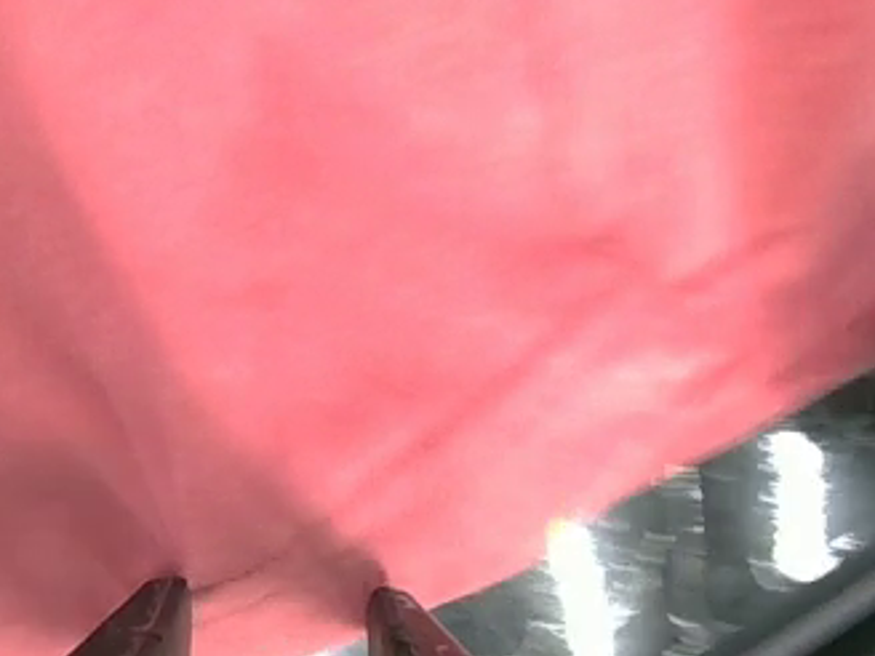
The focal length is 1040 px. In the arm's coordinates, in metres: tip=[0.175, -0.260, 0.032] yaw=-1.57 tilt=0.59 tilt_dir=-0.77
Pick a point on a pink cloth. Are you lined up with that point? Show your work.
Pink cloth: pixel (278, 220)
Spot straight below the gripper: (238, 570)
Error right in the image ≈ 0.007 m
Error up in the image ≈ 0.053 m
Image right, in the arm's axes = (cos(yaw), sin(yaw)) = (cos(-1.57), sin(-1.57)) = (0.001, -1.000)
Image up, in the arm's axes = (-sin(yaw), cos(yaw)) = (1.000, 0.001)
Move = error right * image right + error up * image up = 0.007 * (0.001, -1.000) + 0.053 * (1.000, 0.001) = (0.053, -0.007) m
New position = tip + move = (0.175, -0.260) + (0.053, -0.007) = (0.228, -0.267) m
Distance to move = sqrt(0.053^2 + (-0.007)^2) = 0.053 m
Lined up (within 0.02 m)? 0.053 >= 0.02, so no
